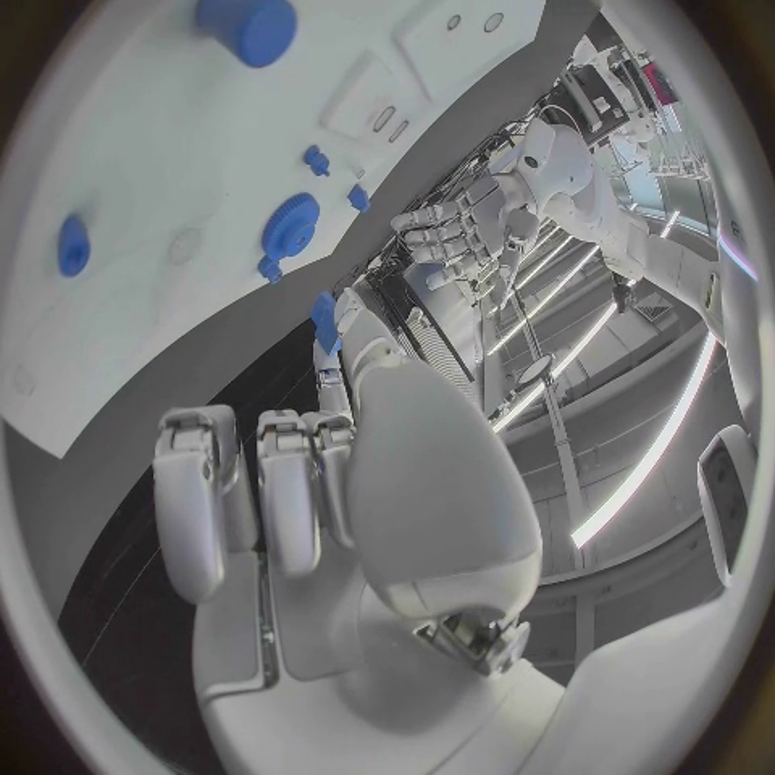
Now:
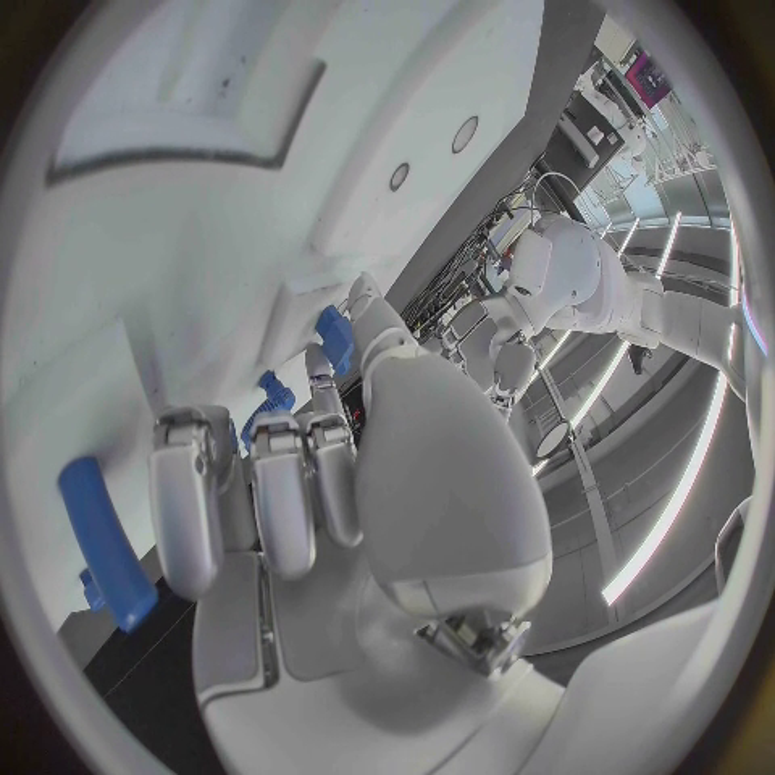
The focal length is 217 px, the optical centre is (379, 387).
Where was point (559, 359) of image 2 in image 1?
[541, 319]
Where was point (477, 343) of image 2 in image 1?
[488, 209]
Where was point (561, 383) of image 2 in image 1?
[540, 342]
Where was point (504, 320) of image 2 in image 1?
[512, 194]
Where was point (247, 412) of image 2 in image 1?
[281, 191]
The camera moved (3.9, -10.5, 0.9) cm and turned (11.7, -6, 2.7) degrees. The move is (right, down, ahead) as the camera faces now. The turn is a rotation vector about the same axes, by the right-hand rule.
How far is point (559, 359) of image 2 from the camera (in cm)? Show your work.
In image 1: (541, 319)
Lens distortion: too large to triangulate
Depth by eye ≈ 358.4 cm
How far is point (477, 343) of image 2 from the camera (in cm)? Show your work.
In image 1: (488, 209)
Lens distortion: too large to triangulate
Depth by eye ≈ 24.5 cm
